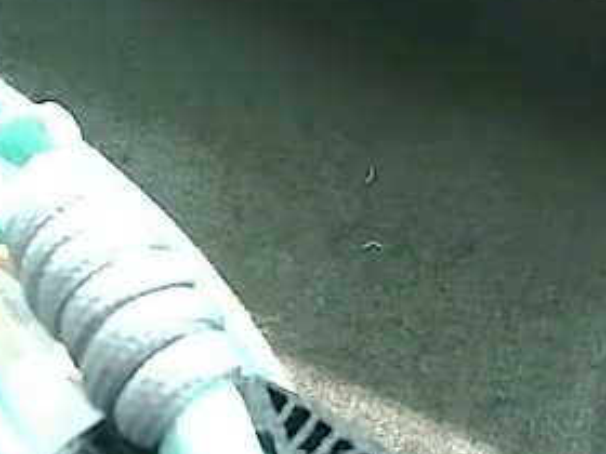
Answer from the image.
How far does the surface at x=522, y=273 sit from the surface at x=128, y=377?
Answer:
0.305 metres.
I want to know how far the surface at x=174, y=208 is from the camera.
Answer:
0.391 metres.
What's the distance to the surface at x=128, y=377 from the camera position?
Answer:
0.114 metres.
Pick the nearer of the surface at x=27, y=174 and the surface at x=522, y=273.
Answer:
The surface at x=27, y=174.
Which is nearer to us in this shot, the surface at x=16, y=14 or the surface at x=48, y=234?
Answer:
The surface at x=48, y=234.
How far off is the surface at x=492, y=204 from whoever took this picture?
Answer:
0.413 metres.
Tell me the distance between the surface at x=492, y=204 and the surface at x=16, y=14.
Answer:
0.221 metres.
